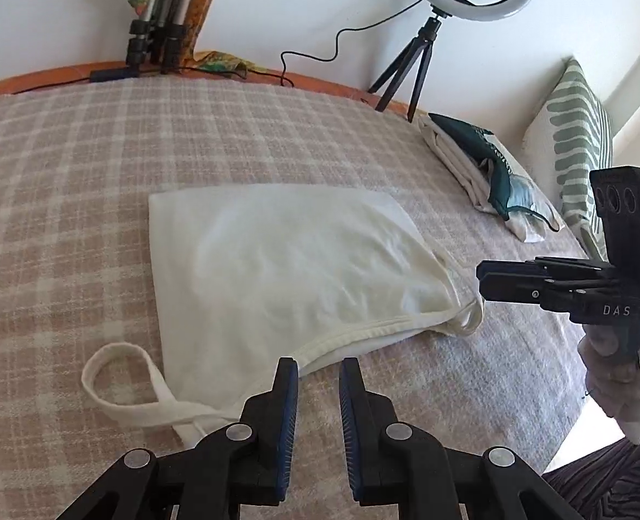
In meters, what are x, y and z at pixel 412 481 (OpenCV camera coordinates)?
(0.019, 0.046, 0.057)

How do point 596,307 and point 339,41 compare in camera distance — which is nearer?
point 596,307

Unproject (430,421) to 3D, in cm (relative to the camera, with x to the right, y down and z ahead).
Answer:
(7.9, 11.4, 21.0)

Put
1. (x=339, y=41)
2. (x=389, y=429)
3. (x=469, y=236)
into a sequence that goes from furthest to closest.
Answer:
(x=339, y=41) > (x=469, y=236) > (x=389, y=429)

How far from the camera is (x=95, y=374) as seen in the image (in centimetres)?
14.6

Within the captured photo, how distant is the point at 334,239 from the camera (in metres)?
0.254

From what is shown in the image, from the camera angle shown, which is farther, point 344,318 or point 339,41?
point 339,41

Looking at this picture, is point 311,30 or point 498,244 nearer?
point 498,244

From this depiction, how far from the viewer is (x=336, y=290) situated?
225 millimetres

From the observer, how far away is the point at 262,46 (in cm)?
45.3

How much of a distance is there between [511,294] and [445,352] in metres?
0.081

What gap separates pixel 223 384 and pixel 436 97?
2.458 feet

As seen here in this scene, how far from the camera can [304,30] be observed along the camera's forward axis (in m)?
0.452

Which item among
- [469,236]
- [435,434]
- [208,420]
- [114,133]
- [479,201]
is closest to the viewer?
[208,420]

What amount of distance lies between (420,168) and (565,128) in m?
0.673

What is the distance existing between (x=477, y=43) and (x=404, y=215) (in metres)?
0.575

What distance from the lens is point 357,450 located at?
0.072 meters

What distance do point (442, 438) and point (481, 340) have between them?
0.114 meters

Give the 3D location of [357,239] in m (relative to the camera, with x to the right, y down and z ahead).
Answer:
(0.029, -0.016, 0.261)

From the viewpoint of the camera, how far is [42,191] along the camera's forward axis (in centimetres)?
19.5

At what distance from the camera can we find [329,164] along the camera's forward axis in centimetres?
35.7

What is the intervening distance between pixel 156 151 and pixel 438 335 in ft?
0.974

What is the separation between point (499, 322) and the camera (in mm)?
311
